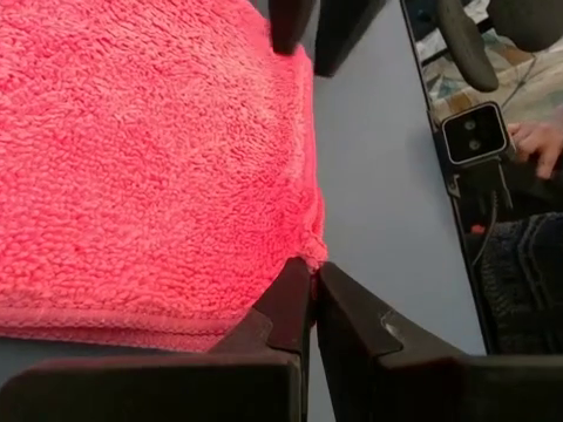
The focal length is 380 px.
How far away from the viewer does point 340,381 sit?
7.7 cm

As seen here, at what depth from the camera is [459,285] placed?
32.3 cm

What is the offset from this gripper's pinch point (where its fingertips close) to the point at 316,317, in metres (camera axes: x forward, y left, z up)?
(-0.016, 0.000, -0.006)

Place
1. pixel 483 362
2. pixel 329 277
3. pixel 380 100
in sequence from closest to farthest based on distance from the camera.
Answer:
pixel 483 362
pixel 329 277
pixel 380 100

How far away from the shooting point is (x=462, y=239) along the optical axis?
0.36 metres

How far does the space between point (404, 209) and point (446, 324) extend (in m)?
0.09

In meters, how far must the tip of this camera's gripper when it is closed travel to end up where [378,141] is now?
0.18

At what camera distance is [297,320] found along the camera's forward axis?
0.229 feet

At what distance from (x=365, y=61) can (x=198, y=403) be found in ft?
0.95

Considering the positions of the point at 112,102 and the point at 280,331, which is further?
the point at 112,102

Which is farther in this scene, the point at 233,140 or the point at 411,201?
the point at 411,201

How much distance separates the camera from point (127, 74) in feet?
0.41

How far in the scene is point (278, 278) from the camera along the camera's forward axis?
0.09 meters

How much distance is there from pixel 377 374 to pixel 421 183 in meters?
0.28

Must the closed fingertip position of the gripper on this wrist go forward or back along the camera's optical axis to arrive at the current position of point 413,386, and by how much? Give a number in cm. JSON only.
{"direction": "back", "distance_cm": 6.4}

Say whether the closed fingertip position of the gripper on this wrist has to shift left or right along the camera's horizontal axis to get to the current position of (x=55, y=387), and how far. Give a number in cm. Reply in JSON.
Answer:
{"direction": "left", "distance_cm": 3.0}

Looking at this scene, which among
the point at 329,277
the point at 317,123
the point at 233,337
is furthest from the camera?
the point at 317,123

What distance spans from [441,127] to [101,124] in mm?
316

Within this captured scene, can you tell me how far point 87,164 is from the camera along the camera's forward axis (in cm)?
10.9

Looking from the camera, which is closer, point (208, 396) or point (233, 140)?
point (208, 396)

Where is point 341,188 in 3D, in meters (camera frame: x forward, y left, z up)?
(0.214, -0.034, 0.013)

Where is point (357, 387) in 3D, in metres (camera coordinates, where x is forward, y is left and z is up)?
(0.067, -0.013, -0.031)

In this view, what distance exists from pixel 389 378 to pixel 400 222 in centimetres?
21.9

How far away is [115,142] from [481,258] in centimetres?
35.8

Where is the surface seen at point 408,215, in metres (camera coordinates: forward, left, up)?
(0.277, -0.092, -0.003)

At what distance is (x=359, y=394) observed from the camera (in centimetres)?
6.6

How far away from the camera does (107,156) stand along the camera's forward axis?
11.4 centimetres
